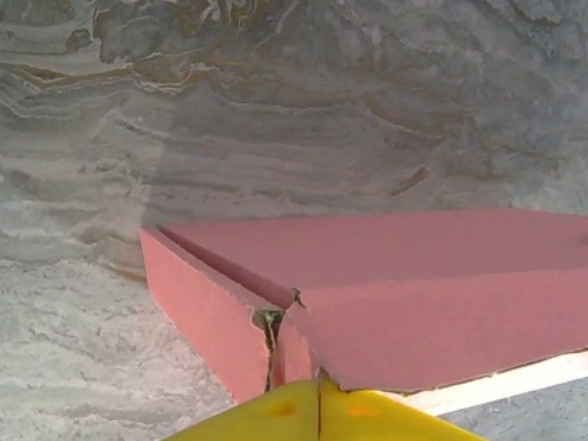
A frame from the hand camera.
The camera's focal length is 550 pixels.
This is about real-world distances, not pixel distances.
The distance separating the spot at [243, 140] and the spot at [239, 309] is roughly 12.4 centimetres.
The distance separating the spot at [373, 134] and the spot at [296, 85] is roughly 4.5 centimetres.
The distance separating the spot at [113, 173] and the spot at [122, 390] is roughly 8.7 centimetres.
The spot at [239, 309] appears at a camera distance of 12.0 centimetres.
